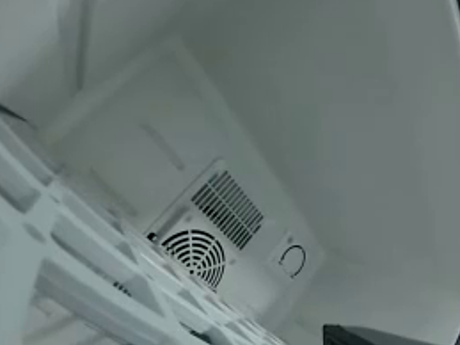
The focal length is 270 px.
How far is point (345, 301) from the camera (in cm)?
32.0
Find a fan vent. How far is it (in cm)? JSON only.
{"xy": [219, 200], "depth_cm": 26.4}
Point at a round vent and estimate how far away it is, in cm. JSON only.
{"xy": [196, 249], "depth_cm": 25.1}
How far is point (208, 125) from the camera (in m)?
0.243
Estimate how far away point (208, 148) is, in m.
0.248
